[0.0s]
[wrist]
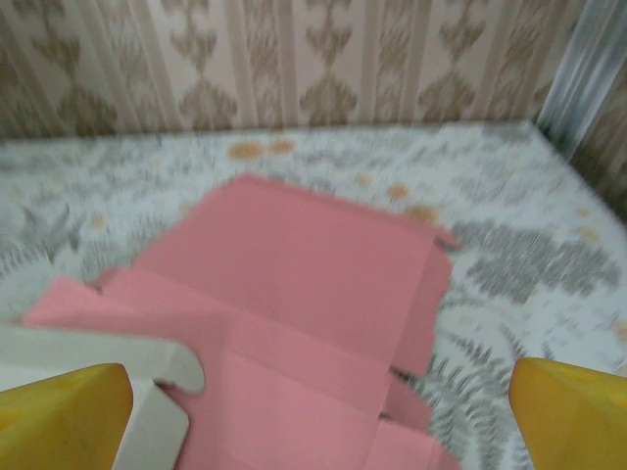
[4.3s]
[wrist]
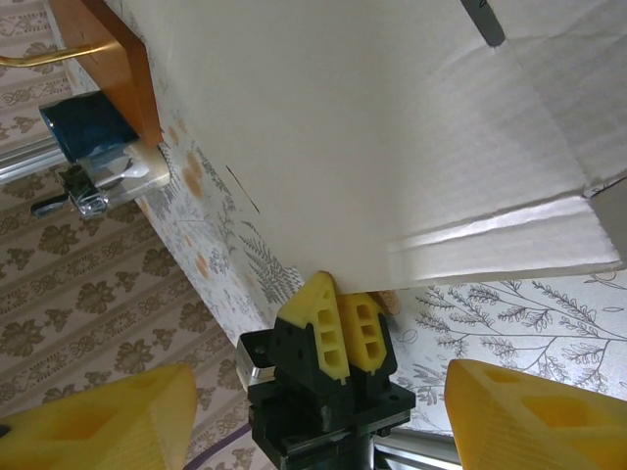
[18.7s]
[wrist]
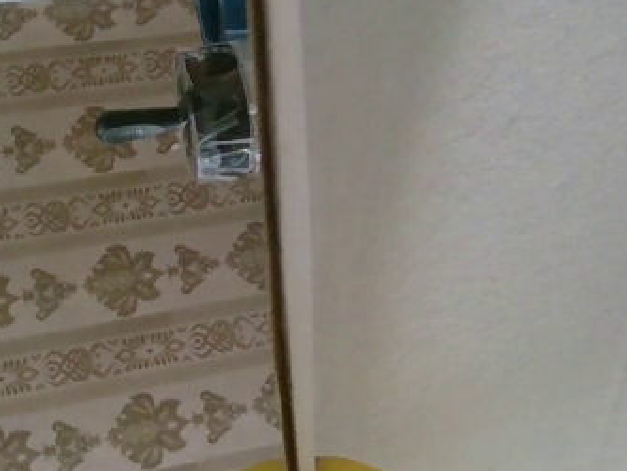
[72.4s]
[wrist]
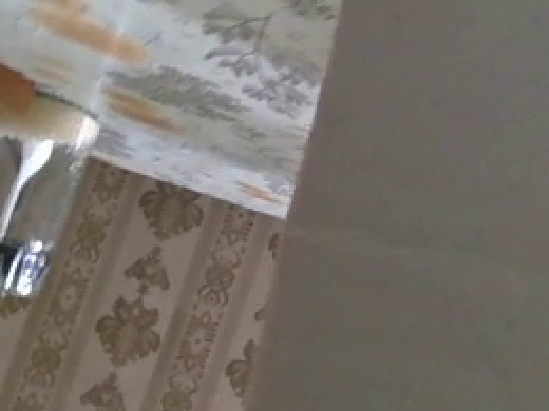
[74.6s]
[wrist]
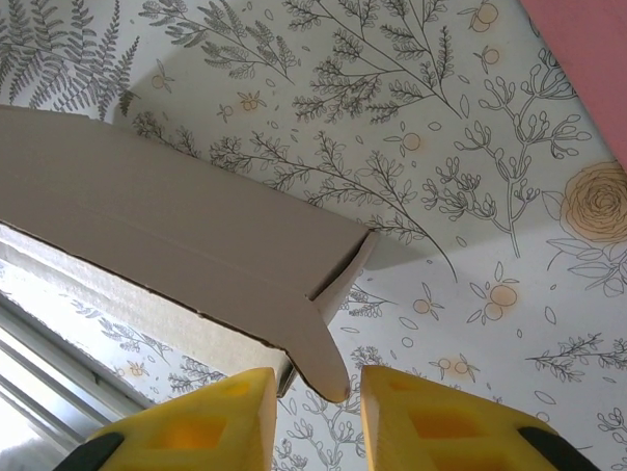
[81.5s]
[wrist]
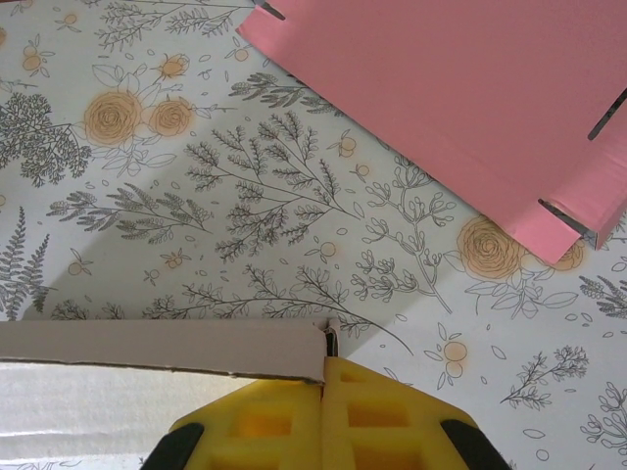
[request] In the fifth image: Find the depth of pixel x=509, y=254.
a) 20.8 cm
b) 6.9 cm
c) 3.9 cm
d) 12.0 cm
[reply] a
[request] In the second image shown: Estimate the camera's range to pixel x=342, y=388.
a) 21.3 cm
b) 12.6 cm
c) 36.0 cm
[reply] a
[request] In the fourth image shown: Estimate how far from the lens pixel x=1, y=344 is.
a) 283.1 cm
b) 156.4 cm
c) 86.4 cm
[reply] c
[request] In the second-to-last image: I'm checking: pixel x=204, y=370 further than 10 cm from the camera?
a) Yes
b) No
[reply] a
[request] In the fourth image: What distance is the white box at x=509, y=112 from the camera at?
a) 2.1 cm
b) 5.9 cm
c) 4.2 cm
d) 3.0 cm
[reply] b
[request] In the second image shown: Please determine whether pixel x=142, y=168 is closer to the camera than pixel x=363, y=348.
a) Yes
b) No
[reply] b
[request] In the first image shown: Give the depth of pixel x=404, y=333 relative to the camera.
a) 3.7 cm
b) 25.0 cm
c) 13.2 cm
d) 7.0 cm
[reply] b
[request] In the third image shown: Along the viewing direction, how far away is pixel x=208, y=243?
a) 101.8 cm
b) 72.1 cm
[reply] b
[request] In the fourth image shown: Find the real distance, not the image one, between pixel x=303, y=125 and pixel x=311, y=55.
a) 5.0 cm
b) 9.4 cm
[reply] b
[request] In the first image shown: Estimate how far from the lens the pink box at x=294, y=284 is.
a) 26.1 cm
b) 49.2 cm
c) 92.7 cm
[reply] a
